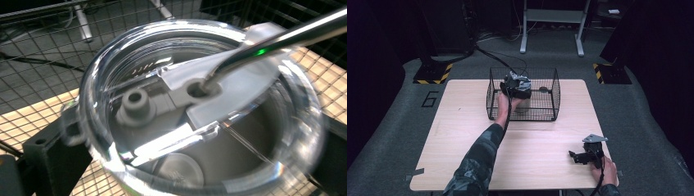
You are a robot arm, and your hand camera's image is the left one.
farthest of the surface at (344, 87) and the surface at (13, 29)	the surface at (13, 29)
depth reading for the surface at (43, 43)	142 centimetres
the surface at (32, 32) z distance from camera	151 centimetres
distance from camera to the surface at (9, 54)	133 centimetres
estimated 3D distance, the surface at (344, 87) to the surface at (32, 32)	201 centimetres
